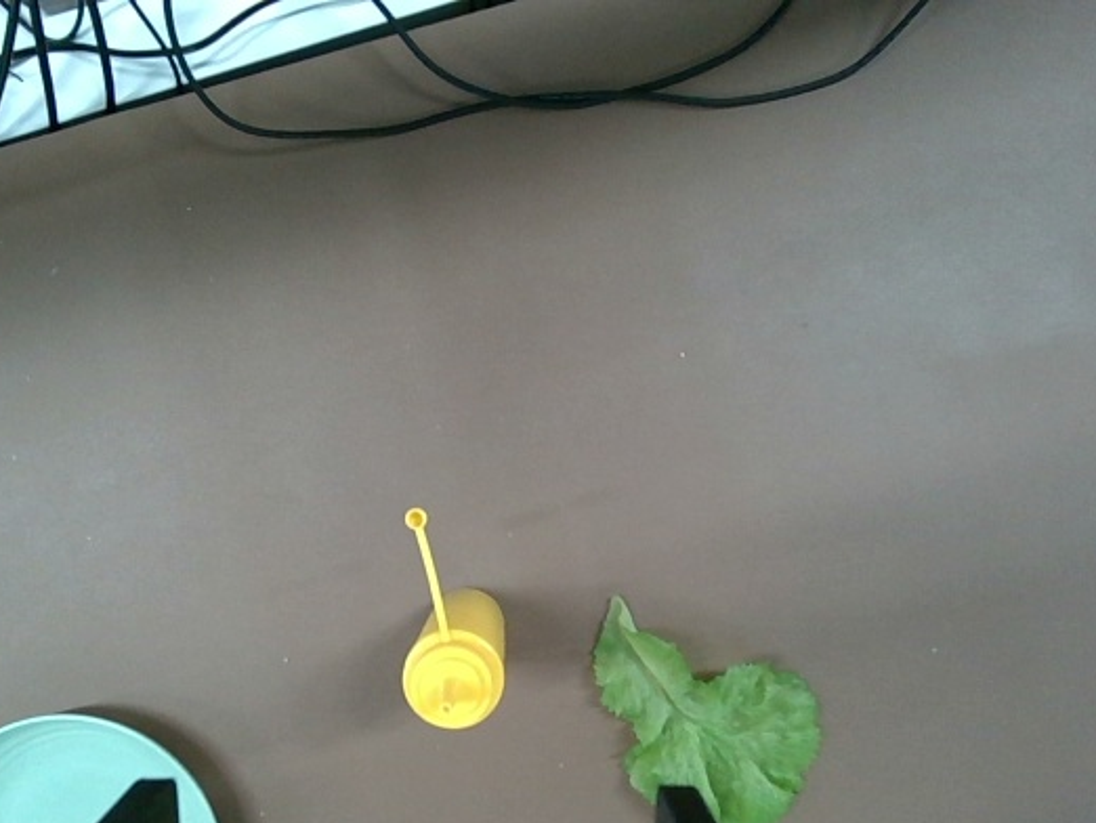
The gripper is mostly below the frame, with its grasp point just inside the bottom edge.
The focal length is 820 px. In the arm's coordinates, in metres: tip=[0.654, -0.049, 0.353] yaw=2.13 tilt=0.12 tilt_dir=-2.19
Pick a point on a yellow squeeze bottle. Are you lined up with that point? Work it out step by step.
Yellow squeeze bottle: at (456, 668)
Spot straight below the gripper: (474, 629)
Gap right in the picture ≈ -0.007 m
Gap up in the picture ≈ -0.013 m
Picture right, in the arm's axes = (cos(yaw), sin(yaw)) = (cos(2.13), sin(2.13)) = (-0.531, 0.848)
Picture up, in the arm's axes = (-sin(yaw), cos(yaw)) = (-0.848, -0.531)
Move = gap right × picture right + gap up × picture up = -0.007 × (-0.531, 0.848) + (-0.013) × (-0.848, -0.531) = (0.015, 0.001) m
Goal = tip + move = (0.654, -0.049) + (0.015, 0.001) = (0.669, -0.048) m
Distance to move = √(0.015² + 0.001²) = 0.015 m
Lined up (within 0.02 m)? 0.015 < 0.02, so yes
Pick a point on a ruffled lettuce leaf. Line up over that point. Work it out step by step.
Ruffled lettuce leaf: at (712, 731)
Spot straight below the gripper: (474, 629)
Gap right in the picture ≈ 0.142 m
Gap up in the picture ≈ -0.083 m
Picture right, in the arm's axes = (cos(yaw), sin(yaw)) = (cos(2.13), sin(2.13)) = (-0.531, 0.848)
Picture up, in the arm's axes = (-sin(yaw), cos(yaw)) = (-0.848, -0.531)
Move = gap right × picture right + gap up × picture up = 0.142 × (-0.531, 0.848) + (-0.083) × (-0.848, -0.531) = (-0.005, 0.164) m
Goal = tip + move = (0.654, -0.049) + (-0.005, 0.164) = (0.649, 0.115) m
Distance to move = √((-0.005)² + 0.164²) = 0.164 m
Already lined up (within 0.02 m)? 0.164 ≥ 0.02, so no
